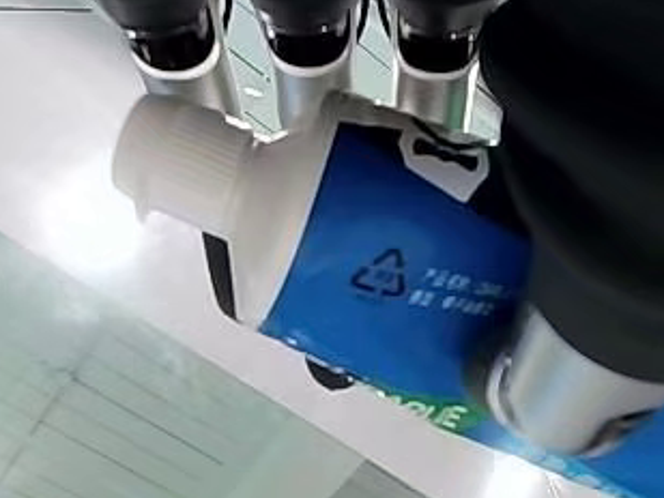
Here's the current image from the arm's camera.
Could you figure out which of point column 463, row 67 and point column 587, row 318 is farther away?
A: point column 587, row 318
B: point column 463, row 67
B
Now find how far point column 334, row 335 is from point column 611, row 310.
A: 0.063 meters
B: 0.140 meters
C: 0.094 meters
A
Checking: how far is point column 351, row 7 from my camera right now?
A: 0.085 meters
B: 0.128 meters
C: 0.193 meters
D: 0.291 meters
B
Can you tell how far point column 654, row 430 is from the camera?
A: 0.163 meters
B: 0.080 meters
A
